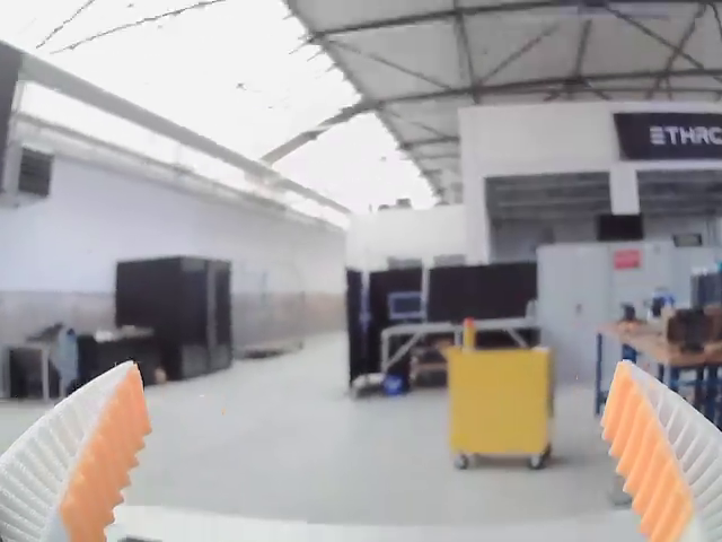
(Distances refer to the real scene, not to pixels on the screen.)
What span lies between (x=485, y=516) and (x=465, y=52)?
17.264ft

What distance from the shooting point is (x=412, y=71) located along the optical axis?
23.521 ft

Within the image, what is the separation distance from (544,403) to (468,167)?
4678 mm

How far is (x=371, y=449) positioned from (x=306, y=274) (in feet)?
17.903

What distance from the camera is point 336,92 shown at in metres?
7.529

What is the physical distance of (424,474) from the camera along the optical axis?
4.163 m

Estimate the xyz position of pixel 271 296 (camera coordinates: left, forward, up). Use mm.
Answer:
(1487, 9387, -181)

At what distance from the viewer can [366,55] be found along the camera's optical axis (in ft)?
21.951

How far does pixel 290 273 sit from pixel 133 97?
13.787ft

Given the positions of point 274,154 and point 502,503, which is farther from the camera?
point 274,154

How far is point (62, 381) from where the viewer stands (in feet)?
18.599

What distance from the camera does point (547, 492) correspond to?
3598 millimetres

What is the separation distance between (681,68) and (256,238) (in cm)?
664.7

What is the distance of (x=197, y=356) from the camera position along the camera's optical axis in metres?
7.894

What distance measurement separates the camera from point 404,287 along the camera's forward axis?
25.083ft

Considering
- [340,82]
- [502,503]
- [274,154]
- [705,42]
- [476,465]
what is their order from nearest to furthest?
[502,503], [476,465], [705,42], [340,82], [274,154]

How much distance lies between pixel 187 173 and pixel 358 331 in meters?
3.189

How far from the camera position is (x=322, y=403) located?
6930mm

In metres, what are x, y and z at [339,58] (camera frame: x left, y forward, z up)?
(0.348, 6.706, 2.588)

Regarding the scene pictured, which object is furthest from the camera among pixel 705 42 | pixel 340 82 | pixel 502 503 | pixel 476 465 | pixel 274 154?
pixel 274 154

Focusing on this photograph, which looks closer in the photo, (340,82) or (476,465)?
(476,465)

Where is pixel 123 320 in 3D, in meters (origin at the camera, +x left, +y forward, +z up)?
(2.999, 7.066, -0.435)

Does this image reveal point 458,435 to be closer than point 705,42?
Yes
